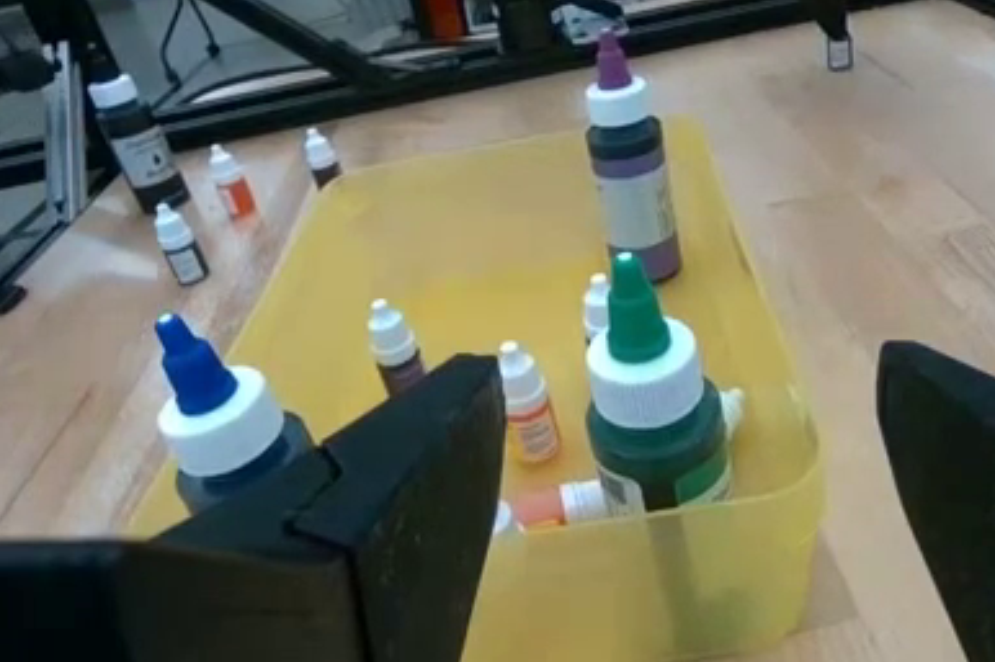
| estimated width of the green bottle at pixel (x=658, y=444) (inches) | 1.0 |
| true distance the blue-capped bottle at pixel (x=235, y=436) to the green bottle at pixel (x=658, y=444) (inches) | 4.2 |
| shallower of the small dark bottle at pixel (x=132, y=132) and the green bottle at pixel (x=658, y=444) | green bottle |
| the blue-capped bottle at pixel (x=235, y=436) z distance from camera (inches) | 8.2 |
